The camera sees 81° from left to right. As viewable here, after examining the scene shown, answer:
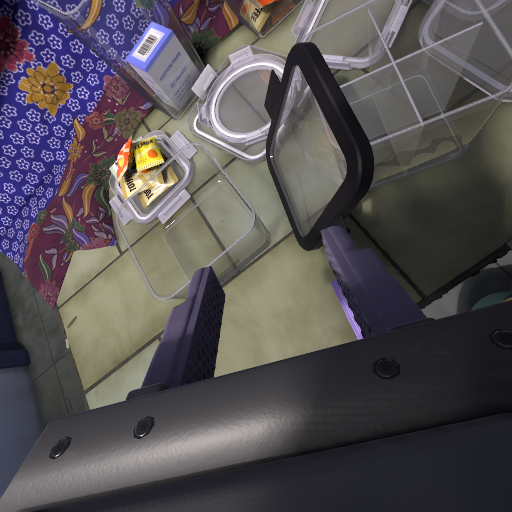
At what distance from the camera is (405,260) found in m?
0.286

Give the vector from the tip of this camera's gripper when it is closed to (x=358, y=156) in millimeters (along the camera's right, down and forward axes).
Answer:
(60, -69, 41)

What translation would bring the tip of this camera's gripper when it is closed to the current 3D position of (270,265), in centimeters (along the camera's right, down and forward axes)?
(0.9, 0.6, 18.0)

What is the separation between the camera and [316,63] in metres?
0.219

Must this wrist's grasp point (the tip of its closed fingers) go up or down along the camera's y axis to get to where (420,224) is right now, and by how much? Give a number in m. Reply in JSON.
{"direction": "up", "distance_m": 0.035}

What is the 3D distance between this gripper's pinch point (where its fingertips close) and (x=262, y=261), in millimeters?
185

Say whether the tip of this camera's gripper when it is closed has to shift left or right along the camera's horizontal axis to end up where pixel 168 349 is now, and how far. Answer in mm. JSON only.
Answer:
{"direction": "left", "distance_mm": 38}

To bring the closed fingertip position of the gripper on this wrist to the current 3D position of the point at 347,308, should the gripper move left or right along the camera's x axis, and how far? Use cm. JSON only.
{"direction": "right", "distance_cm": 7.5}

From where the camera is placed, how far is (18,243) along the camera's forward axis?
0.508 metres

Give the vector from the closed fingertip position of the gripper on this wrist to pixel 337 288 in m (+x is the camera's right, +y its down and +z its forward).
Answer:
(0.068, 0.026, 0.122)

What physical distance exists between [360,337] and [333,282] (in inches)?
2.10

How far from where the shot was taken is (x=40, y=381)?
1.341 m

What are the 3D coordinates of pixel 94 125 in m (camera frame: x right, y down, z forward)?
(-0.257, -0.208, 0.473)

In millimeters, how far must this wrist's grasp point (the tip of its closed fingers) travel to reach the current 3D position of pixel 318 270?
171

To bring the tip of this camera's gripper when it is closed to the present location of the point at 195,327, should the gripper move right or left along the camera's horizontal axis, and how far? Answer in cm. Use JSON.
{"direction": "left", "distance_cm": 3.0}

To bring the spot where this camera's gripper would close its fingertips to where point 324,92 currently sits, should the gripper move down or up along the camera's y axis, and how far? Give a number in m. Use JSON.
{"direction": "up", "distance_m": 0.121}

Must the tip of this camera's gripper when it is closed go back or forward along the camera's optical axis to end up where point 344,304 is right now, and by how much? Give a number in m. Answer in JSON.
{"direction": "forward", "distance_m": 0.117}

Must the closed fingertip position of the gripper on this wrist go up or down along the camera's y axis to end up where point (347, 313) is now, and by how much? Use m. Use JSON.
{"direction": "down", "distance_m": 0.047}
